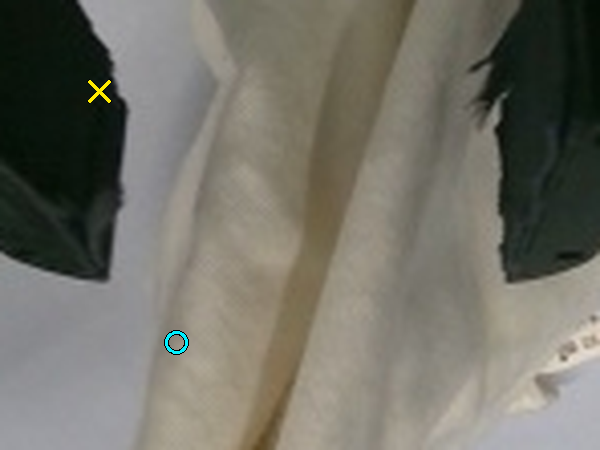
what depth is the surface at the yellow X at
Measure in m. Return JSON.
{"answer_m": 0.100}
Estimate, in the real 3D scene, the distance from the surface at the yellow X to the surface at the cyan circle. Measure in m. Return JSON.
{"answer_m": 0.030}
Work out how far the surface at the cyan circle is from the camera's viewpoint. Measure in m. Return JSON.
{"answer_m": 0.092}
